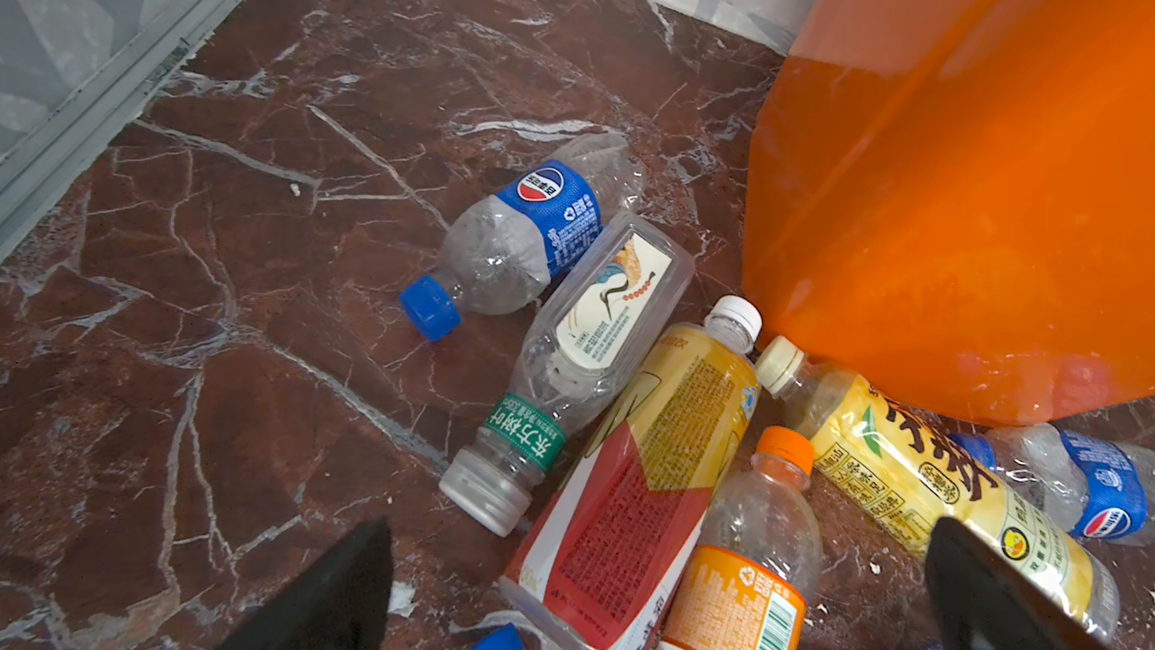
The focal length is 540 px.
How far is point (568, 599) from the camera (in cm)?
20.7
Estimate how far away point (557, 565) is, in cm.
21.2
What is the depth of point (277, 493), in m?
0.252
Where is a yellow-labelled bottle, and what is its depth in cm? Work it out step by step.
Position in the image: (909, 476)
Opposite edges: (898, 539), (968, 455)
Span in the image = √((968 − 898)² + (539 − 455)²) = 109 px
Actual span ≈ 5.8 cm
Depth = focal length × actual span ÷ span in the image = 540 × 5.8 ÷ 109 = 28.7 cm
